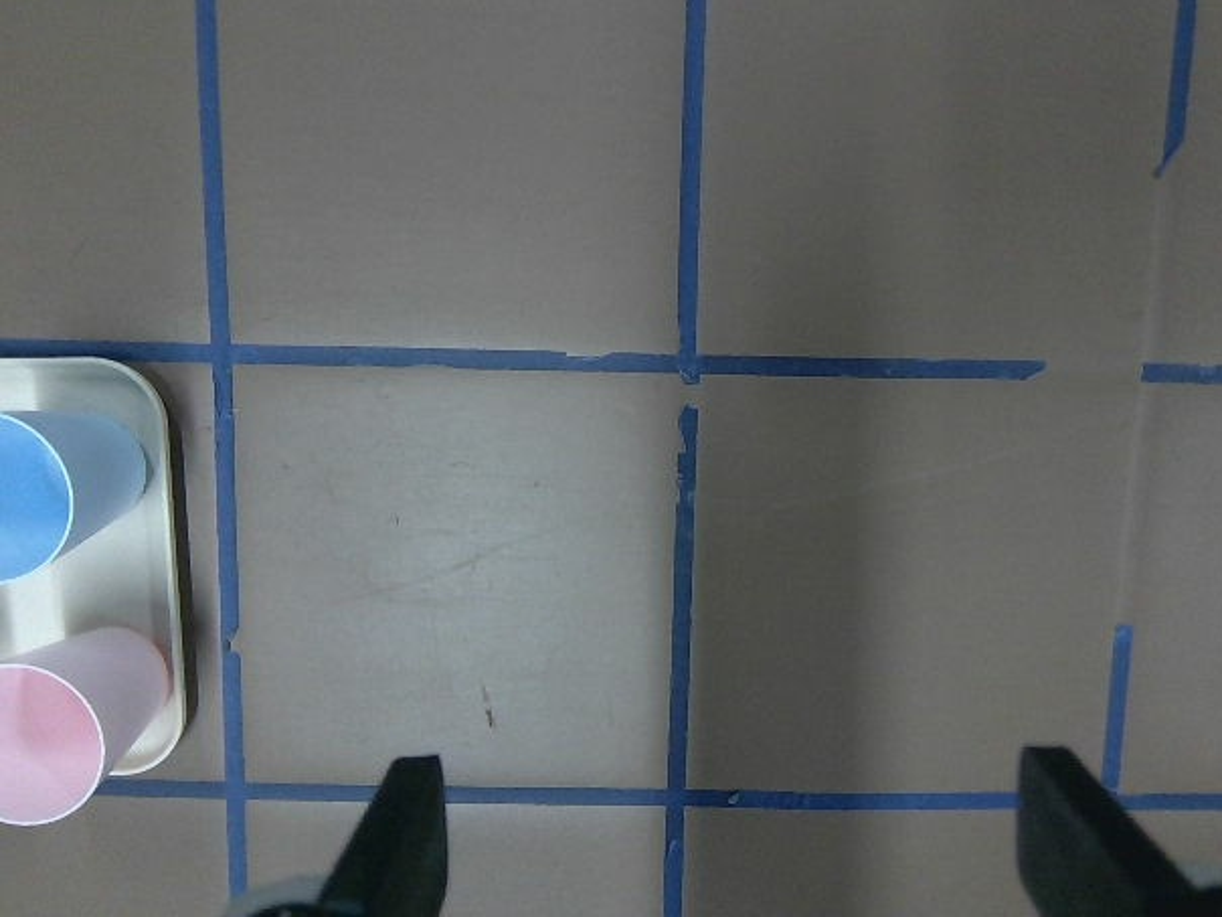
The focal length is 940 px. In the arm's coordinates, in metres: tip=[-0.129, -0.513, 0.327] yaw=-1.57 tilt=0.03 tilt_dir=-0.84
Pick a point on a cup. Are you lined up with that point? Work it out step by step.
Cup: pixel (83, 695)
Where the gripper would land: (666, 485)
Offset right in the image ≈ -0.264 m
Offset up in the image ≈ -0.076 m
Image right, in the arm's axes = (cos(yaw), sin(yaw)) = (cos(-1.57), sin(-1.57)) = (0.001, -1.000)
Image up, in the arm's axes = (-sin(yaw), cos(yaw)) = (1.000, 0.001)
Move = offset right × image right + offset up × image up = -0.264 × (0.001, -1.000) + (-0.076) × (1.000, 0.001) = (-0.076, 0.264) m
Target = tip + move = (-0.129, -0.513) + (-0.076, 0.264) = (-0.205, -0.249) m
Distance to move = √((-0.076)² + 0.264²) = 0.275 m
Lined up (within 0.02 m)? 0.275 ≥ 0.02, so no
